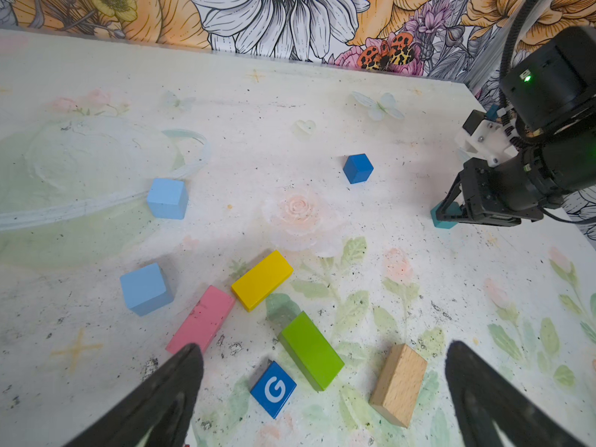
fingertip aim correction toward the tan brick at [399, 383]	right by 2.8in and down by 6.1in
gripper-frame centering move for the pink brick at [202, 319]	left by 4.4in and down by 3.9in
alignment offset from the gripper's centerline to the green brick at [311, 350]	left by 0.5in and down by 4.8in
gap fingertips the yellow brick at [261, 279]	7.3in
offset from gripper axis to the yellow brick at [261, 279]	left by 2.6in and down by 3.5in
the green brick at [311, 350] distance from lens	9.2in
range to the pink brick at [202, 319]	9.2in
